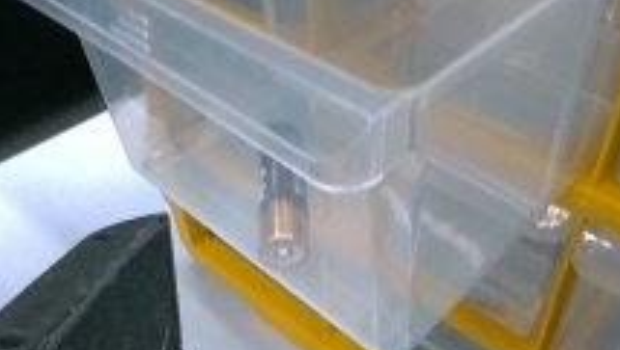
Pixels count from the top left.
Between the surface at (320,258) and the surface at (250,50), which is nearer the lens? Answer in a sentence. The nearer one is the surface at (250,50).
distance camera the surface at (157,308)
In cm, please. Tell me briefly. 9.2 centimetres from the camera.
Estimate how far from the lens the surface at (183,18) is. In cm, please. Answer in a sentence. It's 11.7 centimetres away.
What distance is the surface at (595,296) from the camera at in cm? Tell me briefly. Around 21.2 centimetres.
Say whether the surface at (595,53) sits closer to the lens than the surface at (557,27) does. no
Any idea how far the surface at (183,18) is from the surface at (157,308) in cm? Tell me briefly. Roughly 5.3 centimetres in a straight line.
